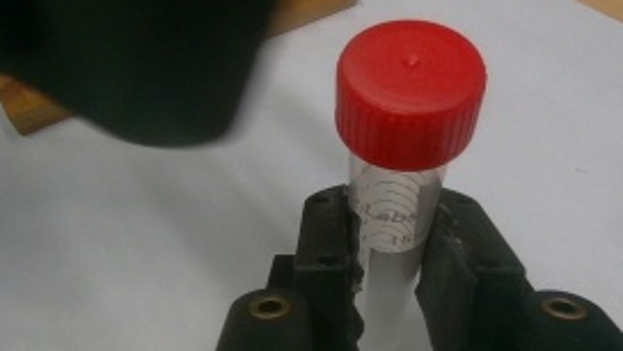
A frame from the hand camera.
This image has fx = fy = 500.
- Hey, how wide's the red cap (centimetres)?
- 1.6 centimeters
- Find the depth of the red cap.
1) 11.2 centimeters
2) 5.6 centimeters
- 2
